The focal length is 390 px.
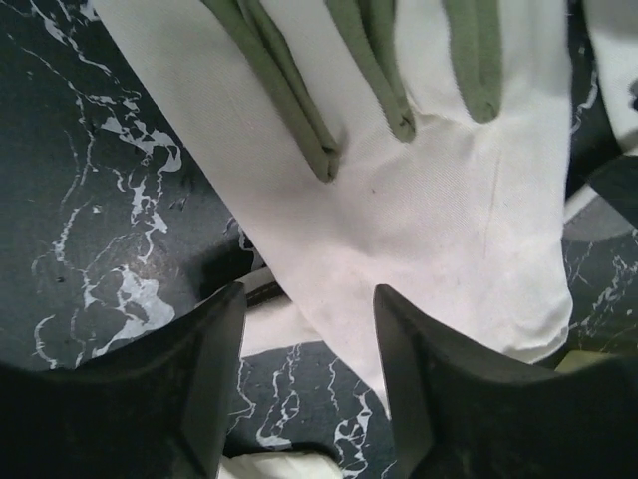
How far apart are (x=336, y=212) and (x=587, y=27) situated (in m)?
0.136

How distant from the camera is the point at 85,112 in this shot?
142 millimetres

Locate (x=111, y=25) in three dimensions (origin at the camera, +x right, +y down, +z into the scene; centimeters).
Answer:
(-5.4, -5.8, 10.4)

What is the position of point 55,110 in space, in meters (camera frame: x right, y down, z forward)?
(-0.092, -0.048, 0.139)

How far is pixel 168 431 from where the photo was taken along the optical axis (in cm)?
7.3

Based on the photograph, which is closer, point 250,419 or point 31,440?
point 31,440

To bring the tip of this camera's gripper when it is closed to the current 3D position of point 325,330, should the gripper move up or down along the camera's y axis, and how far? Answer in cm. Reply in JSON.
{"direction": "down", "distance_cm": 2.1}

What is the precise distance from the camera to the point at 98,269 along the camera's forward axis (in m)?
0.172

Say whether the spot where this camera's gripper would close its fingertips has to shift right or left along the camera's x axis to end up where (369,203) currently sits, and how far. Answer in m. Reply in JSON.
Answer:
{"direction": "right", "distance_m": 0.023}

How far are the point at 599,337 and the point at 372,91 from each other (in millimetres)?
277

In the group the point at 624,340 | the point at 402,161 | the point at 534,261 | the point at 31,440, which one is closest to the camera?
the point at 31,440

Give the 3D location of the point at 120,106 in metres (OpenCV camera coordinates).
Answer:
(-0.071, -0.050, 0.143)

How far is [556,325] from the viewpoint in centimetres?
22.7

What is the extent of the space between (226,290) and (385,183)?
0.071 metres

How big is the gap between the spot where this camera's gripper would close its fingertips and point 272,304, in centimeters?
3.3

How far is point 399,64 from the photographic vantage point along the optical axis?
12.7 cm

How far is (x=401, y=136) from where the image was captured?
14.1 centimetres

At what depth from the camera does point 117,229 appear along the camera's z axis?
0.543 ft

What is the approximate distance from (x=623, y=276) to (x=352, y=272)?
0.212 metres

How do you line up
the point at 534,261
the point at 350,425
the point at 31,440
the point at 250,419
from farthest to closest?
the point at 350,425 → the point at 250,419 → the point at 534,261 → the point at 31,440

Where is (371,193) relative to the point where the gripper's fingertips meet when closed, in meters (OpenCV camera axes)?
(0.024, -0.038, 0.000)

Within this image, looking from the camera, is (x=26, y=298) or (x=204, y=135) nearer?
(x=204, y=135)

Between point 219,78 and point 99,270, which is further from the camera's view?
point 99,270

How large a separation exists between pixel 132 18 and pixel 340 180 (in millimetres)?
80

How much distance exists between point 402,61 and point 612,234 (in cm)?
17.0

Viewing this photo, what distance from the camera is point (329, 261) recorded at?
0.157 m

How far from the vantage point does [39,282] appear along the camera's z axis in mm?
170
